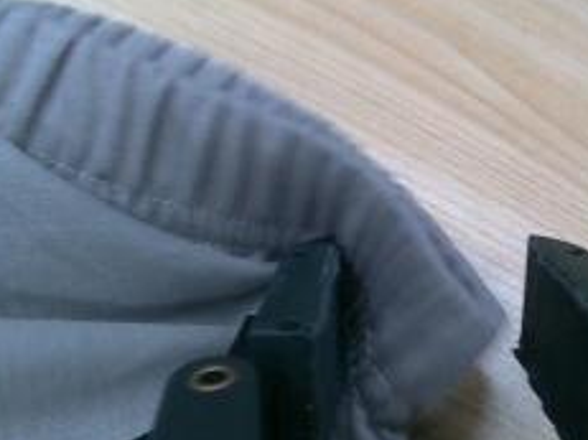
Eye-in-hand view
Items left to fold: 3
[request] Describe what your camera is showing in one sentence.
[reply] A black gripper has one finger inside the gathered, elastic-looking edge of a grey garment lying on a light wood-grain surface, with the other finger outside it.
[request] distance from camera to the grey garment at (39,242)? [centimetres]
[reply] 10
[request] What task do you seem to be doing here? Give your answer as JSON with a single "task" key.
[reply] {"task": "handling a garment by its gathered edge"}
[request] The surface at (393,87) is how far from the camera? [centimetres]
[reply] 15
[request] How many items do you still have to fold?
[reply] I still have 3 items to fold.
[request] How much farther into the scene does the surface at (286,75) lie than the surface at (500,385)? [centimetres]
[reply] 4
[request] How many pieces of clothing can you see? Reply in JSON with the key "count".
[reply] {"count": 1}
